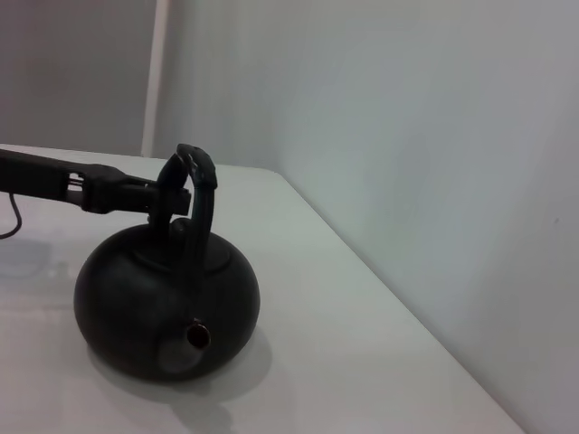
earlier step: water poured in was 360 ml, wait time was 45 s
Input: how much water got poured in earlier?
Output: 360 ml
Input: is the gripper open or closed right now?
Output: looks closed
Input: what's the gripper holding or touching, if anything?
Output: it's at the handle of the round black teapot.
Input: Find the distance between the pale wall seen at (406, 136) and the camera.
Output: about 55.6 cm
Input: Which one's further back, the teapot seen at (168, 302) or the spot at pixel (304, 311)?
Output: the spot at pixel (304, 311)
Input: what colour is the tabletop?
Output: white
Input: Is the spot at pixel (490, 197) nearer to the camera than the spot at pixel (177, 286), or the other way round?
Output: the spot at pixel (177, 286)
